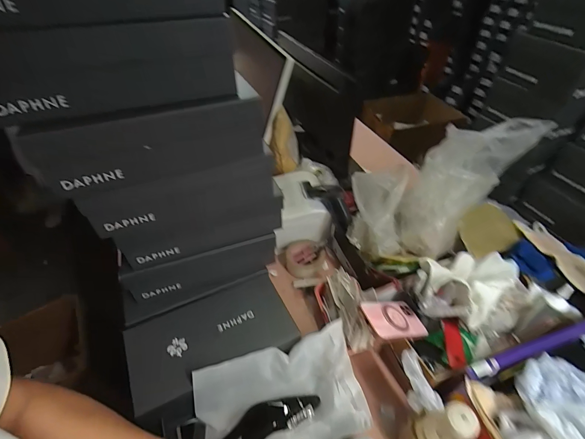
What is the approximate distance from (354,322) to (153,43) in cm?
54.2

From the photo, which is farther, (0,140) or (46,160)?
(0,140)

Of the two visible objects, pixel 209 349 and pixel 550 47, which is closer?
pixel 209 349

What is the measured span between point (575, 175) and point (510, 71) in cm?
28.5

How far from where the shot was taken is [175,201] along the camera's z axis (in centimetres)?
48.4

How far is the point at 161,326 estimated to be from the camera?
0.584m

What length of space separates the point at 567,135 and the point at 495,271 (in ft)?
1.208

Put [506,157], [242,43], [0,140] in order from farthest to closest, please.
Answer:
[0,140]
[242,43]
[506,157]

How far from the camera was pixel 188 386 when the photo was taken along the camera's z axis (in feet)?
1.687

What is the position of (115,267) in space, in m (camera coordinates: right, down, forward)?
(-0.997, 0.272, 1.735)

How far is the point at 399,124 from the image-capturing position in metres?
1.954

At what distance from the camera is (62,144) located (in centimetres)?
36.7

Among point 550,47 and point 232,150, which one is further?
point 550,47

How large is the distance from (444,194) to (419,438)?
0.432 meters

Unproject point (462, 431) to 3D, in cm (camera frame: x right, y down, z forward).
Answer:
(21.8, 27.3, 40.1)

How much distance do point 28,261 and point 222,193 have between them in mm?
1726

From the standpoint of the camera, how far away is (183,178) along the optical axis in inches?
18.26

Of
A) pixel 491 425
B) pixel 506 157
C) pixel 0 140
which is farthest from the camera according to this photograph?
pixel 0 140

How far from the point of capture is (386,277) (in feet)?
2.112

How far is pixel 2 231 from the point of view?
159.1 cm

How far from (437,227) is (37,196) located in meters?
1.873

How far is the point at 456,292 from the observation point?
58.9 centimetres

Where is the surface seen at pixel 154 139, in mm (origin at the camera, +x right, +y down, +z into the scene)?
(-181, -104, 403)
